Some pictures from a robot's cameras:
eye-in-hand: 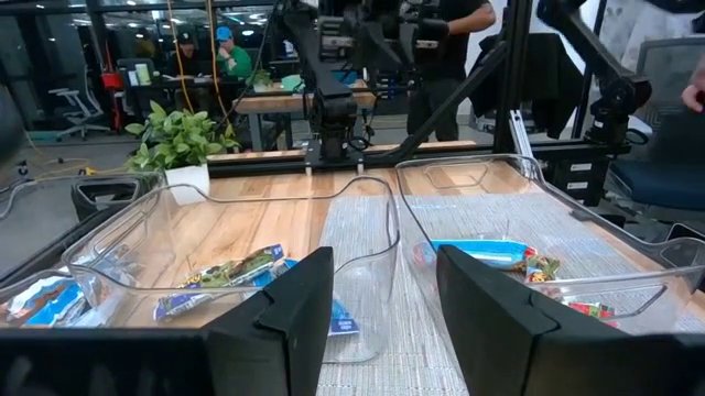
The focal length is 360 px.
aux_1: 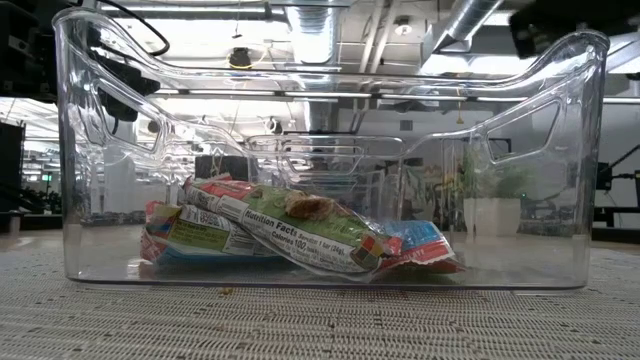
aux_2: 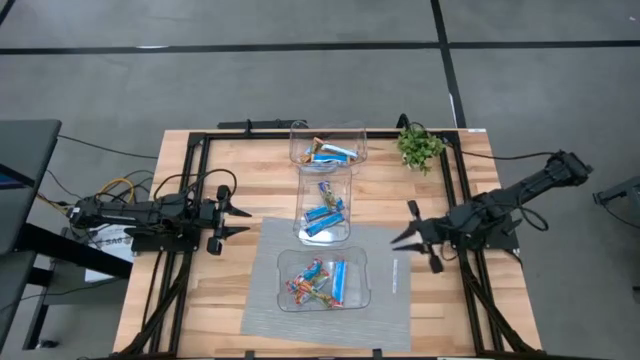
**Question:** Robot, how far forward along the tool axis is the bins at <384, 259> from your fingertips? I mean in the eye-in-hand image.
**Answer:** Close to 11.4 inches.

